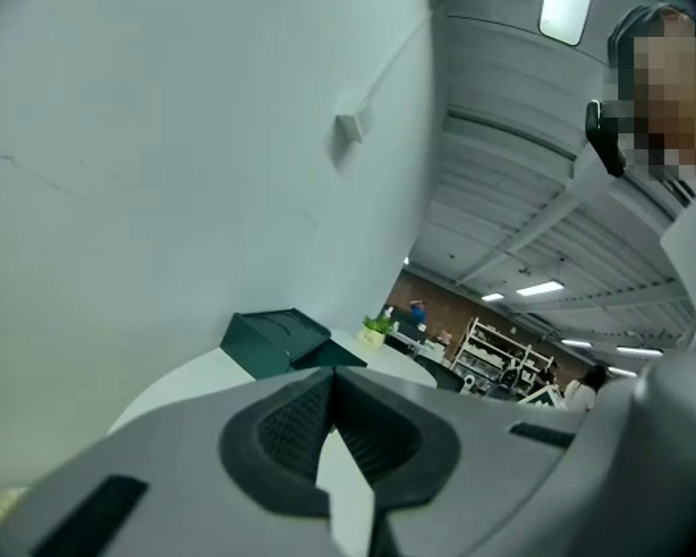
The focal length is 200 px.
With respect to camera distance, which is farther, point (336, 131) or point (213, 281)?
point (336, 131)

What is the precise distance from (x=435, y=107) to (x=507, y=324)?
489.9 centimetres

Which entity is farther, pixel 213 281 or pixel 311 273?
pixel 311 273

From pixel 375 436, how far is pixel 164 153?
0.321 m

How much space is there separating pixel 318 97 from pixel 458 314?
4.967 m

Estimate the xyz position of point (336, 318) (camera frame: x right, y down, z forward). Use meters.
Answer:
(-0.057, 0.198, 0.962)

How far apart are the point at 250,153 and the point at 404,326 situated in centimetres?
397.5

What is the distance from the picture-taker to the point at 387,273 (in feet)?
5.281

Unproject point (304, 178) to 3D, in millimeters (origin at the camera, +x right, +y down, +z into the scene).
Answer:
(-89, -210, 383)

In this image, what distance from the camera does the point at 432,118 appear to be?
3.207 feet

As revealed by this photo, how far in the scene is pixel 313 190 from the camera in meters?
0.425

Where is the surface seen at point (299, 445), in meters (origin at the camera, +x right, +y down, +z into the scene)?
(-0.020, 0.075, 0.073)

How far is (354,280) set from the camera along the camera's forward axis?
95.4 centimetres

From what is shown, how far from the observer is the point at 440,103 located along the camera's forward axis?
1015mm

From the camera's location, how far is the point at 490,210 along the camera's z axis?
7.089 feet

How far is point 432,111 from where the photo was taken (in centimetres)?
93.3

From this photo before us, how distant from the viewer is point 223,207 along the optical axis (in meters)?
0.261

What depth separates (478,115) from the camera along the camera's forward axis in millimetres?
1144

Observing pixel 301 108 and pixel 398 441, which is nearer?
pixel 398 441

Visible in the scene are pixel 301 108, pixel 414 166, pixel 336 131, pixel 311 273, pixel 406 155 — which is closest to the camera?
pixel 301 108

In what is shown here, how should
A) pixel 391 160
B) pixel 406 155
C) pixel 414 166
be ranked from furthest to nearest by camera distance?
1. pixel 414 166
2. pixel 406 155
3. pixel 391 160

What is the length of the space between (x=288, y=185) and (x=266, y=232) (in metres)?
0.104

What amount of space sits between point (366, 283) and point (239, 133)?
100.1 centimetres
